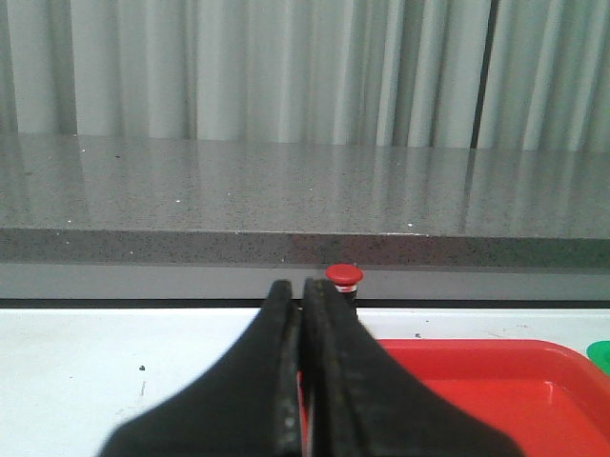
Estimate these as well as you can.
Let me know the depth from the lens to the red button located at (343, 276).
47 cm
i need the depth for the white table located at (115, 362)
44 cm
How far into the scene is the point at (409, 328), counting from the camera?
53 cm
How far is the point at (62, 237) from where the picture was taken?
51 cm
